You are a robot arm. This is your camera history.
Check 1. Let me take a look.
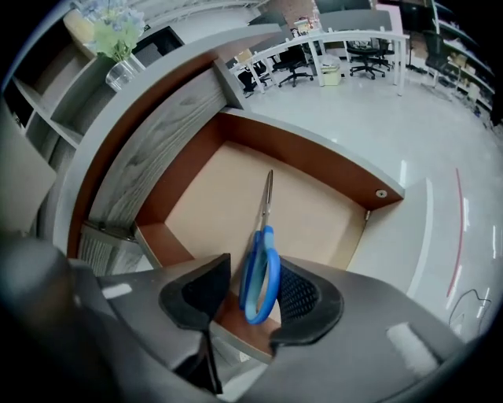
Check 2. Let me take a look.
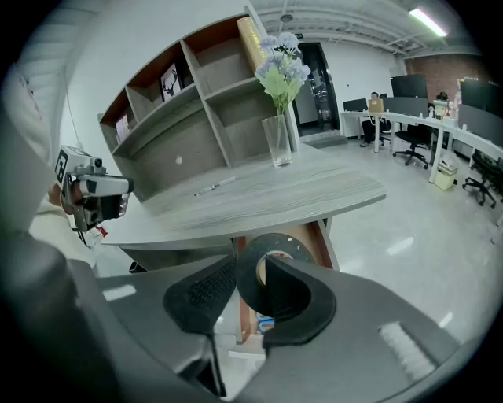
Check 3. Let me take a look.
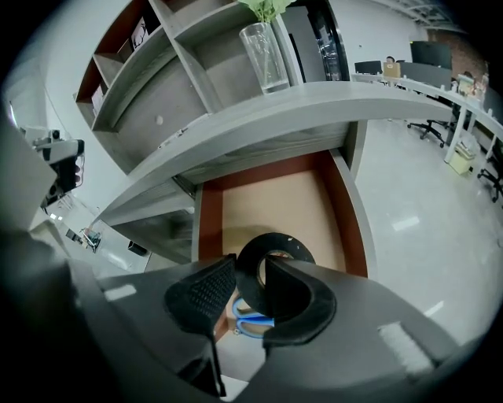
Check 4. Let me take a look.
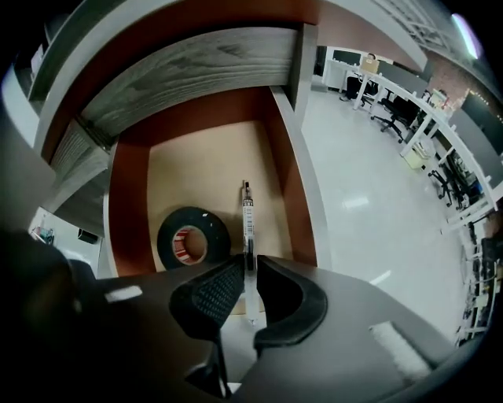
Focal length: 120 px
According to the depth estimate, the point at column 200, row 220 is one hundred seven millimetres from the camera.
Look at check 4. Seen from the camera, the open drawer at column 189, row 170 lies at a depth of one hundred thirty-four millimetres.
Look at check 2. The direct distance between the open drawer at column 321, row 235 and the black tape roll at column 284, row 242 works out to one hundred forty-seven millimetres.
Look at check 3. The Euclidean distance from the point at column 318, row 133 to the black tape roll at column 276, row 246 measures one hundred sixteen millimetres.
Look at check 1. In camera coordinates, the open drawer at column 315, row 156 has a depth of one hundred ten millimetres.
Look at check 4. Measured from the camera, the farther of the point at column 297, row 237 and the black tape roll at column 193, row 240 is the black tape roll at column 193, row 240.
